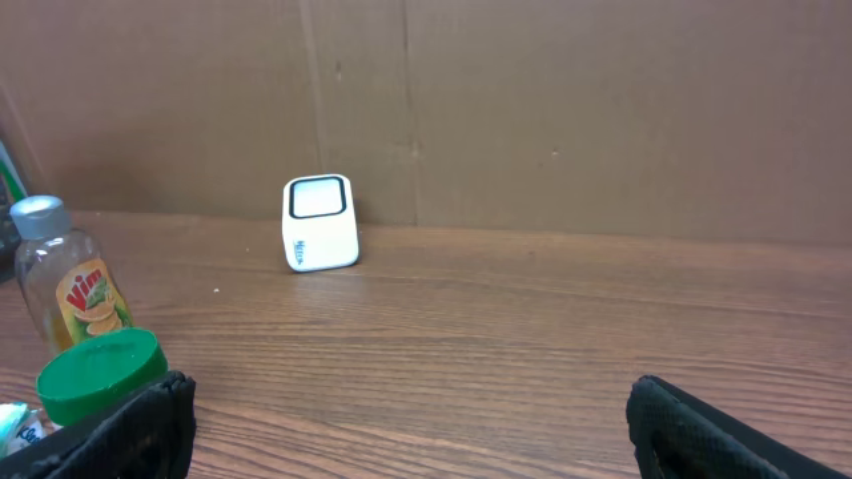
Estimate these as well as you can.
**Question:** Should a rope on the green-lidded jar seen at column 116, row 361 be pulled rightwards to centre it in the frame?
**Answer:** yes

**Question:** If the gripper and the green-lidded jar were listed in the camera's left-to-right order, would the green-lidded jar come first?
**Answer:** yes

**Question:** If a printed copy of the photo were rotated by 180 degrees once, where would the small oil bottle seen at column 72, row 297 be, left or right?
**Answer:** right

